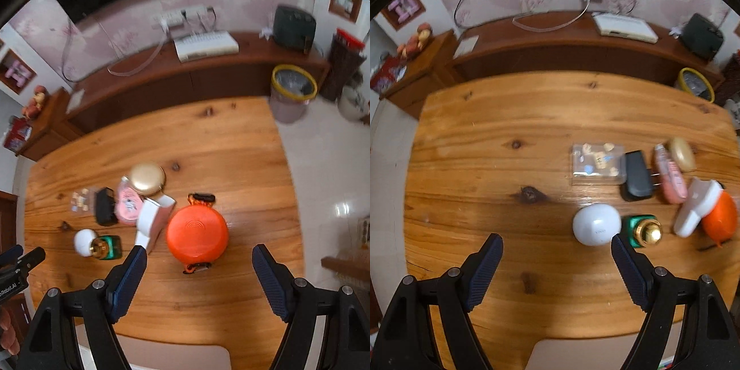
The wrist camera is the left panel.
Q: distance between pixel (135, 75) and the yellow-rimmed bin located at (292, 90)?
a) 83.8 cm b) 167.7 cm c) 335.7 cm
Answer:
a
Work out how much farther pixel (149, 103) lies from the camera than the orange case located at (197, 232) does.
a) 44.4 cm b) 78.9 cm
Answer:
b
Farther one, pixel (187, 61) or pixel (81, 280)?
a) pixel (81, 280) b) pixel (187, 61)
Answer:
b
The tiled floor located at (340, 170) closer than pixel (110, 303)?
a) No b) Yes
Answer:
a
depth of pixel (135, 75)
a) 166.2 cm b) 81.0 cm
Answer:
b
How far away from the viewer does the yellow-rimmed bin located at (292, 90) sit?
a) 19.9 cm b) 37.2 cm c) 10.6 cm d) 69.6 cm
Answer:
d
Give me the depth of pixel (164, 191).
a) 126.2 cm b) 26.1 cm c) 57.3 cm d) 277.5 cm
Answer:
b
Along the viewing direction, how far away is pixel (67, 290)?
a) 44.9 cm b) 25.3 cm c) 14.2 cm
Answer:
b
